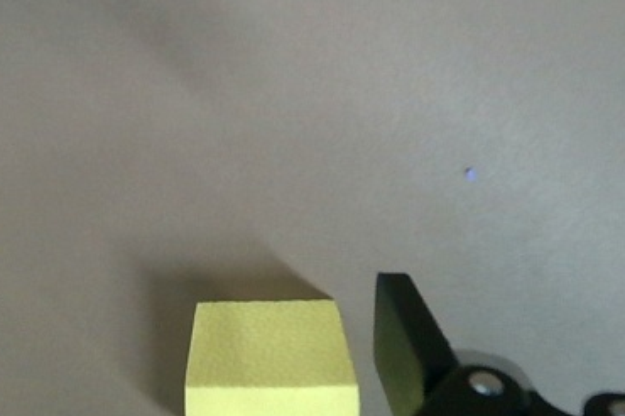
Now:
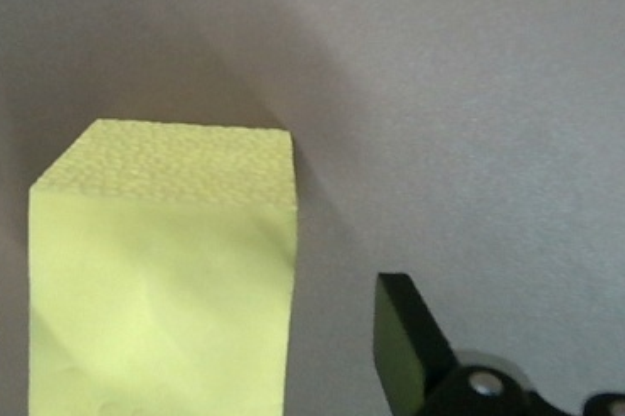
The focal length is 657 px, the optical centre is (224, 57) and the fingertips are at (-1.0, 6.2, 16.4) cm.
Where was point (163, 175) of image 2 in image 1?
[263, 361]
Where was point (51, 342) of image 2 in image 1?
out of view
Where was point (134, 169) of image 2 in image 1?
[243, 358]
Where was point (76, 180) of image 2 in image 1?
[211, 374]
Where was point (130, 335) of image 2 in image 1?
out of view
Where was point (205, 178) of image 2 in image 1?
[292, 361]
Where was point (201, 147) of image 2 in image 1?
[280, 327]
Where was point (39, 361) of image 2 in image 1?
out of view
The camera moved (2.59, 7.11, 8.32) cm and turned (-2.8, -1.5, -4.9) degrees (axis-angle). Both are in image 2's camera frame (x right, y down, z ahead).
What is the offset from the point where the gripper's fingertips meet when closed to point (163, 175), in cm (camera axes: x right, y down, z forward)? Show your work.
Match in image 1: (263, 361)
Lens distortion: small
Corrected for the turn = (263, 361) rotated by (2.8, 1.5, 4.9) degrees = (255, 326)
Disparity in y = 326 - 175 = 151 px
Pixels from centre = 326 - 57 = 269 px
Depth = (focal length * move down - pixels from centre * move ahead) / disparity = (657 * 7.11 - 269 * 8.32) / 151 = (4671.27 - 2238.08) / 151 = 2433.19 / 151 = 16.1 cm
Right of the camera = (x - centre x) * depth / focal length = (163 - 224) * 16.1 / 657 = -1.5 cm
Down from the camera = (y - centre y) * depth / focal length = (175 - 57) * 16.1 / 657 = 2.9 cm
From the fingertips = (right, down, depth) - fingertips = (-1.5, 2.9, 16.1) - (-1.0, 6.2, 16.4) = (-0.5, -3.3, -0.3) cm
Between the fingers? no
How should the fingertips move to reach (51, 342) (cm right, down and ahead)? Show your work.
Match in image 1: out of view, so can't triangulate
Estimated depth ≈ 14.8 cm
Right of the camera = (x - centre x) * depth / focal length = (51 - 224) * 14.8 / 657 = -3.9 cm
Down from the camera = (y - centre y) * depth / focal length = (342 - 57) * 14.8 / 657 = 6.4 cm
From the fingertips = (right, down, depth) - fingertips = (-3.9, 6.4, 14.8) - (-1.0, 6.2, 16.4) = (-2.9, 0.2, -1.6) cm
Between the fingers? maybe
